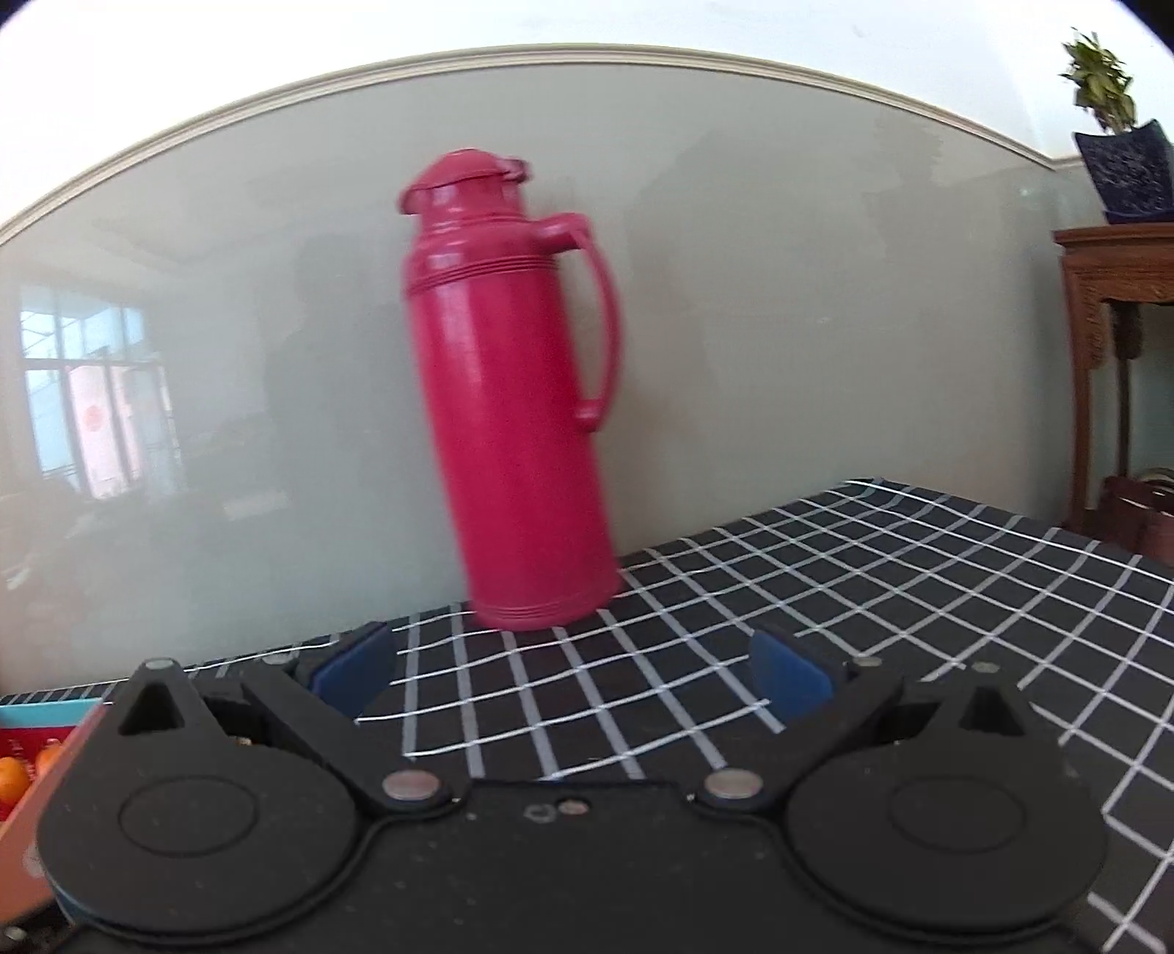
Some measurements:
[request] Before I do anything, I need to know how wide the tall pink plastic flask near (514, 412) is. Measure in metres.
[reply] 0.153
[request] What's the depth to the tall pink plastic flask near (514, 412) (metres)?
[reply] 0.395
